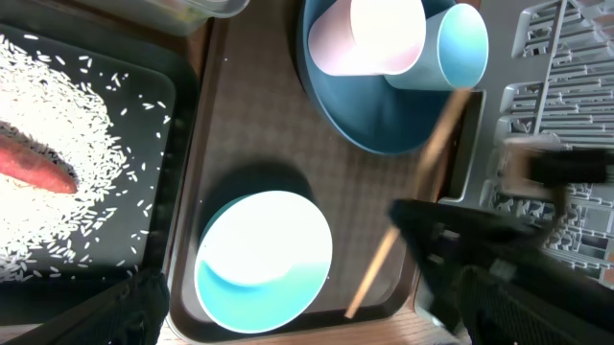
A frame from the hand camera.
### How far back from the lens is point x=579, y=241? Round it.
It's about 66 centimetres away.

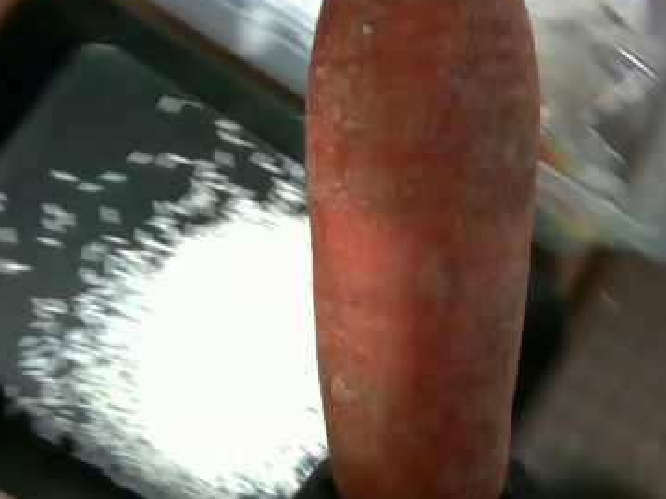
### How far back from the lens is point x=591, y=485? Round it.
It's about 27 centimetres away.

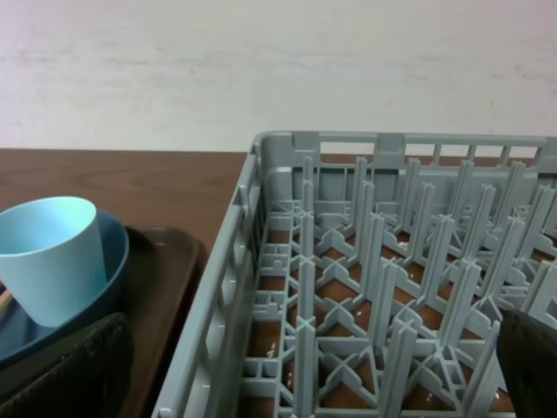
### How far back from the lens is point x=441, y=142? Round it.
It's about 41 centimetres away.

